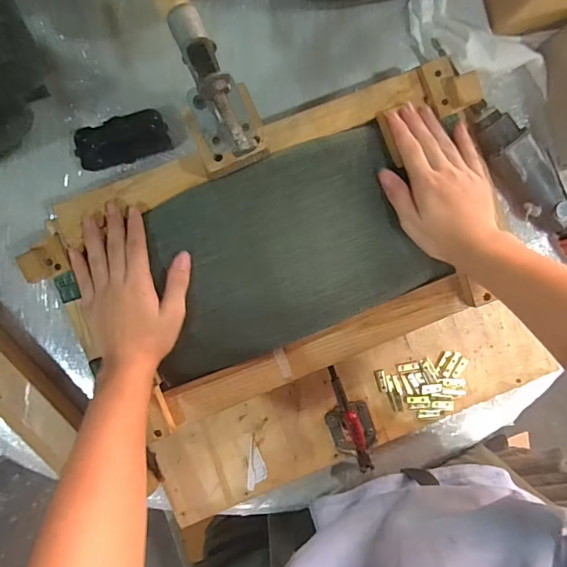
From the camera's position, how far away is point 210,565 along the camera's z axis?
1.03m

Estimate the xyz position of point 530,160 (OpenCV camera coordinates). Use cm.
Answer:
(30.1, -15.0, 51.5)

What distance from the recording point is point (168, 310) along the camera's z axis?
1.488 feet

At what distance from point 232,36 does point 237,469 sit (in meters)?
0.53

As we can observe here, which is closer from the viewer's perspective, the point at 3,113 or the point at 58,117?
the point at 3,113

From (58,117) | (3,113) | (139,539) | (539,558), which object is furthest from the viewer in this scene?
(58,117)

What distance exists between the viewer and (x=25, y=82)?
17.20 inches

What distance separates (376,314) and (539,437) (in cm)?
106.6

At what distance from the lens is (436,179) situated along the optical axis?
446 millimetres

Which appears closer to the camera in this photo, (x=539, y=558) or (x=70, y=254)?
(x=539, y=558)

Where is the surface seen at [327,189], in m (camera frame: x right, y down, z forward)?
(0.049, -0.104, 0.465)

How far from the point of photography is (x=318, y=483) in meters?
0.57

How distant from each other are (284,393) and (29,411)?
0.31 metres

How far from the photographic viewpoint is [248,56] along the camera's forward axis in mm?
513

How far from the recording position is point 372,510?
393 mm

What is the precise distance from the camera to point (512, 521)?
1.032ft

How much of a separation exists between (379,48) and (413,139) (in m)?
0.16

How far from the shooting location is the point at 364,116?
48.6cm

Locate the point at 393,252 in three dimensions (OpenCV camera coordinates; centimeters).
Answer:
(12.6, -3.5, 48.2)

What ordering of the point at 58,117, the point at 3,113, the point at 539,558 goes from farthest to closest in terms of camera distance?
the point at 58,117 → the point at 3,113 → the point at 539,558

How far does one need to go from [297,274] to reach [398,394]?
220 millimetres

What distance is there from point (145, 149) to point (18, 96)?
14.2 cm
